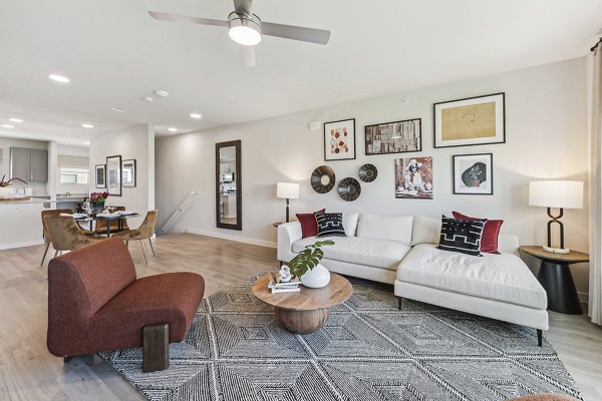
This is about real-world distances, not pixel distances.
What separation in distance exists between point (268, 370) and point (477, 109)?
3648mm

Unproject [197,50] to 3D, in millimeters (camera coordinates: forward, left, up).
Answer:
(2623, 1047, 1512)

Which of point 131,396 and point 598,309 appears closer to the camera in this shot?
point 131,396

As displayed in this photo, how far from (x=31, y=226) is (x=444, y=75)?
7.52 meters

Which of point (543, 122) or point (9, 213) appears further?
point (9, 213)

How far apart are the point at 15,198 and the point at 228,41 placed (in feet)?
19.0

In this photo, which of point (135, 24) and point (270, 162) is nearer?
point (135, 24)

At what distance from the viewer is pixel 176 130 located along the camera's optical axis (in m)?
6.26

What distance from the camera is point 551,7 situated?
1.99 m

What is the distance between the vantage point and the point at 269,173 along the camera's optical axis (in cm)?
514

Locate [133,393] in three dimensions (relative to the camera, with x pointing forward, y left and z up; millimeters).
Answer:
(1525, 979, -1132)

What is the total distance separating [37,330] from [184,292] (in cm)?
138

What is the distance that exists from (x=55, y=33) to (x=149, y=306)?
100 inches

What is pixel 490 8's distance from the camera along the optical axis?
2008 mm

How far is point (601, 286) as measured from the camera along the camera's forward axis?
221cm

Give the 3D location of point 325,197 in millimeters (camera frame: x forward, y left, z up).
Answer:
(4496, -425, 43)

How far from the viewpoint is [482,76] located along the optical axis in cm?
323

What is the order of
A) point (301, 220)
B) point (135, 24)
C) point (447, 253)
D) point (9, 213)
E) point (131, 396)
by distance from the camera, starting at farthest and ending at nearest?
point (9, 213), point (301, 220), point (447, 253), point (135, 24), point (131, 396)

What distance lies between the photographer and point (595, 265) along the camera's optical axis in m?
2.29

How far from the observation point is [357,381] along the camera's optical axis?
5.29ft

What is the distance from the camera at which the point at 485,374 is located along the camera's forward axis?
5.47 feet

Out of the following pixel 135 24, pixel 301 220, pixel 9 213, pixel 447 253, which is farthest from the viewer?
pixel 9 213

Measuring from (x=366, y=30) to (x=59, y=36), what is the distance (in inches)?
108
